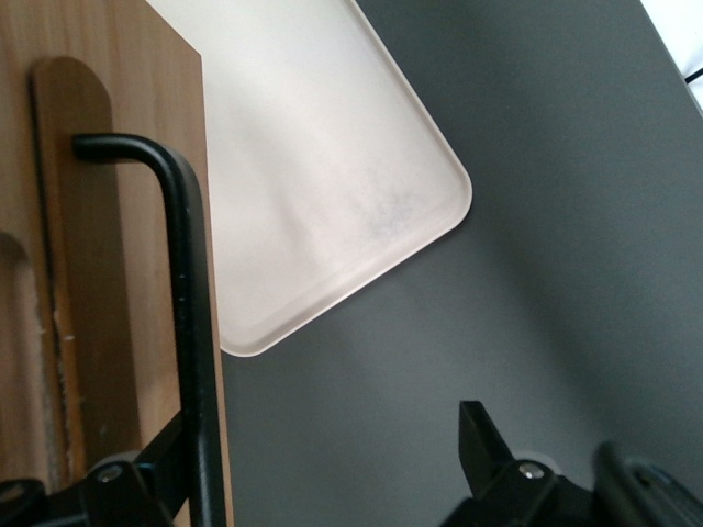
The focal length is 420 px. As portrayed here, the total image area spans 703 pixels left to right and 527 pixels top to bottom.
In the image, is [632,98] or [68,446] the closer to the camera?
[68,446]

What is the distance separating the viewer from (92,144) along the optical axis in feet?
0.40

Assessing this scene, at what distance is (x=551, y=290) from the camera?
366 mm

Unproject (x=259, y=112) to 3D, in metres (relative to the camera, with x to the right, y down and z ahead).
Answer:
(-0.084, -0.131, 0.365)

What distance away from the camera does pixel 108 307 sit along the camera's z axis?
0.13 metres

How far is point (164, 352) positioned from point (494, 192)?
29.0 centimetres

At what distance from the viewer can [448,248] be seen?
36.8 cm

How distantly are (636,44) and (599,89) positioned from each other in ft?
0.14

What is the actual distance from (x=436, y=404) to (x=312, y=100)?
291mm

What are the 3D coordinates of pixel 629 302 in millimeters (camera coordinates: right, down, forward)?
(236, 34, 363)

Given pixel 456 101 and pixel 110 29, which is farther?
pixel 456 101

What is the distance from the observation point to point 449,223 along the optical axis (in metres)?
0.36

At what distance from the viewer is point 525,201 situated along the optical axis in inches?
14.13

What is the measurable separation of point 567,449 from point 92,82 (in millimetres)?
436

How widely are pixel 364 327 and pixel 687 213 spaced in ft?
0.95

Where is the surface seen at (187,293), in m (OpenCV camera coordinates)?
(-0.046, 0.008, 0.115)

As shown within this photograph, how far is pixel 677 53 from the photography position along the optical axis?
13.58 inches

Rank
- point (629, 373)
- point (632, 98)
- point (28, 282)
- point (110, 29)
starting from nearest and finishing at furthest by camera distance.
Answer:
point (28, 282)
point (110, 29)
point (632, 98)
point (629, 373)

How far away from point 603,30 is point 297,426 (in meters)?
0.43

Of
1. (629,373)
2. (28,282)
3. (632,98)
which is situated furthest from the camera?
(629,373)

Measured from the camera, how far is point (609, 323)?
36.6 centimetres

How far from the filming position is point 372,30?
0.35 meters

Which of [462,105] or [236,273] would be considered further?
[236,273]
